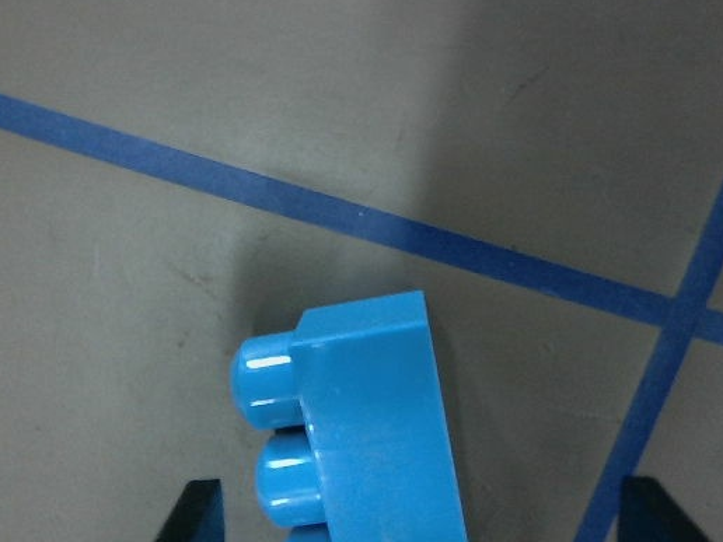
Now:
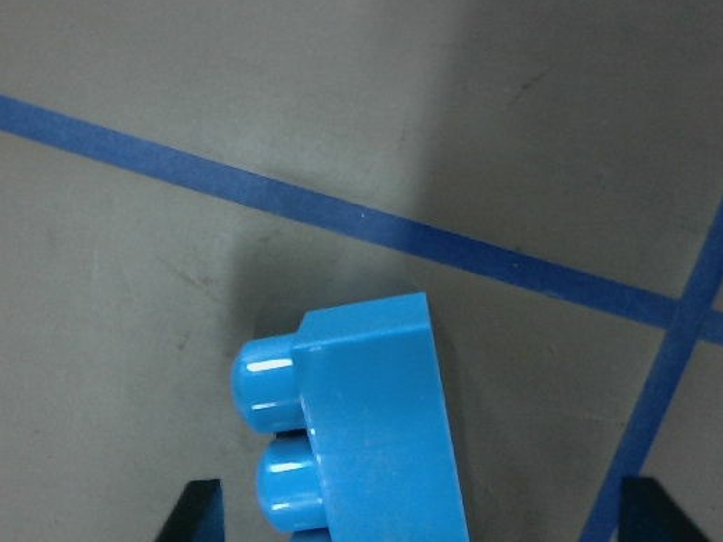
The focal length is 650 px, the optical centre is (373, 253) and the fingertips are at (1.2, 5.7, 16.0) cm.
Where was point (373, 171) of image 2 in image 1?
[371, 170]
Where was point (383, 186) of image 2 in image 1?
[381, 186]
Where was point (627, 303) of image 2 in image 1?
[622, 301]
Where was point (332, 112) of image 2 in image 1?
[331, 112]
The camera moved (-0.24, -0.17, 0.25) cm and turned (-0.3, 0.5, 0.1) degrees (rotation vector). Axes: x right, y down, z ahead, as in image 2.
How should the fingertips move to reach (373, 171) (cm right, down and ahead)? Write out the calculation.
Same point in image 1: (371, 170)
Lens distortion: small
With the camera's turn undone = (371, 170) rotated by (0.3, -0.5, -0.1) degrees = (365, 167)
Parallax in x = 365 - 373 = -8 px, too small to triangulate
Estimated depth ~ 18.8 cm
Right of the camera = (x - centre x) * depth / focal length = (373 - 373) * 18.8 / 650 = 0.0 cm
Down from the camera = (y - centre y) * depth / focal length = (171 - 253) * 18.8 / 650 = -2.4 cm
Offset = (right, down, depth) - fingertips = (0.0, -2.4, 18.8) - (1.2, 5.7, 16.0) = (-1.2, -8.1, 2.8) cm
Would closing now pinch that exact spot? no
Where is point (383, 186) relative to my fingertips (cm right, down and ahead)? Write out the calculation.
Same point in image 1: (381, 186)
Lens distortion: small
With the camera's turn undone = (381, 186) rotated by (0.3, -0.5, -0.1) degrees = (375, 183)
Parallax in x = 375 - 383 = -8 px, too small to triangulate
Estimated depth ~ 18.9 cm
Right of the camera = (x - centre x) * depth / focal length = (383 - 373) * 18.9 / 650 = 0.3 cm
Down from the camera = (y - centre y) * depth / focal length = (186 - 253) * 18.9 / 650 = -1.9 cm
Offset = (right, down, depth) - fingertips = (0.3, -1.9, 18.9) - (1.2, 5.7, 16.0) = (-0.9, -7.6, 2.9) cm
Would closing now pinch that exact spot? no
